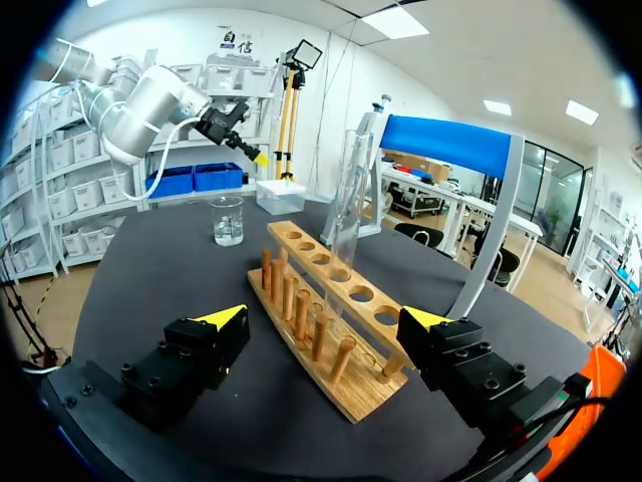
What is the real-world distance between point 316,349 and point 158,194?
174.5 centimetres

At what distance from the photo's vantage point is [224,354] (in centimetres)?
7.4

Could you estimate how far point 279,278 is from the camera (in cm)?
22.4

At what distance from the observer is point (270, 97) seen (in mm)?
1516

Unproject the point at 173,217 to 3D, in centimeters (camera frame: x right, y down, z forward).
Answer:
(-41.6, -4.6, 46.9)

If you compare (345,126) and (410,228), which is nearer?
(410,228)

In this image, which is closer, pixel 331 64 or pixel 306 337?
pixel 306 337

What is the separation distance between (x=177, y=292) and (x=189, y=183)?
1499 mm

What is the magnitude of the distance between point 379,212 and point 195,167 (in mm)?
1946

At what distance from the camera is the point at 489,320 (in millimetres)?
238

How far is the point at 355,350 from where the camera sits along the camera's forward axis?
0.189 meters

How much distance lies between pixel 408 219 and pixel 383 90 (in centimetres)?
215.4

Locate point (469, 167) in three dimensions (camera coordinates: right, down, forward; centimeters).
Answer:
(19.3, -8.9, 22.4)

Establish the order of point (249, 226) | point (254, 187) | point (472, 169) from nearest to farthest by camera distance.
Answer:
point (472, 169) < point (249, 226) < point (254, 187)

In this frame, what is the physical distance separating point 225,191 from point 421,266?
1618 millimetres

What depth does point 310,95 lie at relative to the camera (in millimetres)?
2193

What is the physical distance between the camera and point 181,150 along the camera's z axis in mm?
1661

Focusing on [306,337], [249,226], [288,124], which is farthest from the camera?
[288,124]

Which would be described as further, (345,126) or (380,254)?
(345,126)

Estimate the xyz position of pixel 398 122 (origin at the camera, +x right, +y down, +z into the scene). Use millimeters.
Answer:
(125, -191, 310)

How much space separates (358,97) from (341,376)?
10.673 ft

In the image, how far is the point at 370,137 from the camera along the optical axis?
0.138 m

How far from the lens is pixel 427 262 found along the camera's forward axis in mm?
397
